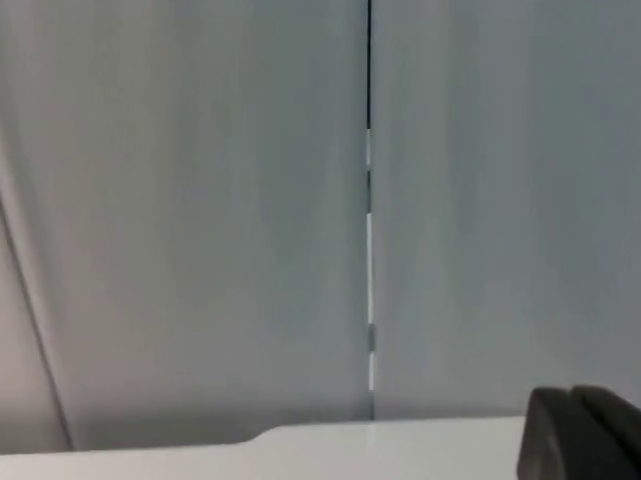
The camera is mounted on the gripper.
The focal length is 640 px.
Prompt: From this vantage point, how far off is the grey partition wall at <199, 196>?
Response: Its depth is about 0.720 meters.

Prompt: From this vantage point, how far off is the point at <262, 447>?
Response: Its depth is about 0.788 meters.

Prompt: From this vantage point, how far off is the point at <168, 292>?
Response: Its depth is about 0.773 meters.

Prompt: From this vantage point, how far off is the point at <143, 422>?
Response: Its depth is about 0.850 meters.

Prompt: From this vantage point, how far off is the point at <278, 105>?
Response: Its depth is about 0.677 meters.

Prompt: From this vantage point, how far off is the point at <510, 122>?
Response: Its depth is about 0.673 meters.

